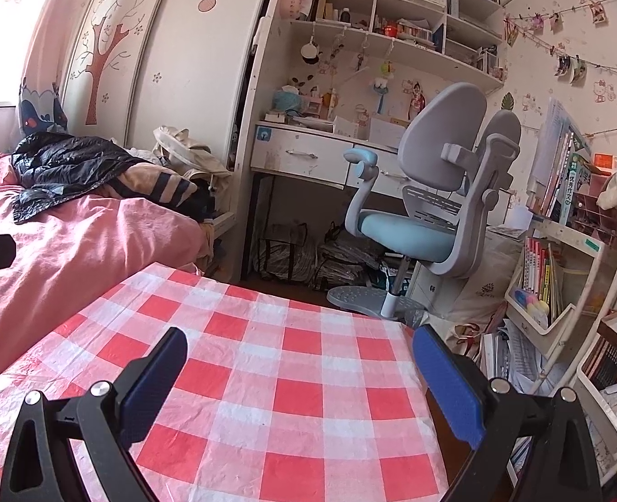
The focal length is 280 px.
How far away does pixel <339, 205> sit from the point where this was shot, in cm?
164.3 centimetres.
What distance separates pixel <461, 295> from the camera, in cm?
81.6 centimetres.
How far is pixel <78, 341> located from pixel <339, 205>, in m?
1.521 metres.
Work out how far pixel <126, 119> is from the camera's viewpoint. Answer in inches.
40.1 inches.
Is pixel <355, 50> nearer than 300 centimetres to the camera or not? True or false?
True.
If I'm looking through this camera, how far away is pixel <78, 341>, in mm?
250 millimetres.
